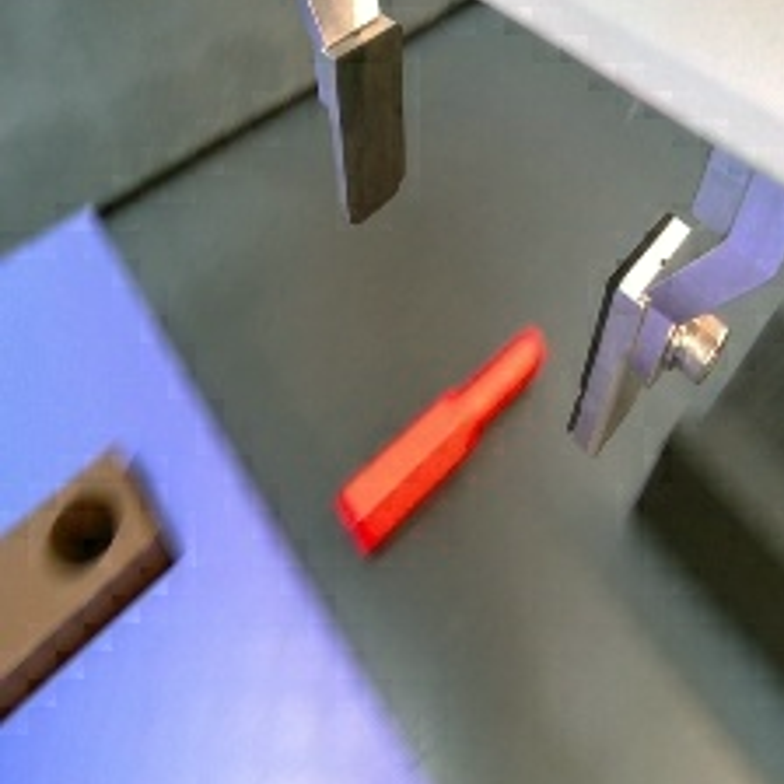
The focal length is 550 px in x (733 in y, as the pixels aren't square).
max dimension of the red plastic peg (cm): 10.5
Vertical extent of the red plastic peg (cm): 2.1
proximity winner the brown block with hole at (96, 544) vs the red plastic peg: brown block with hole
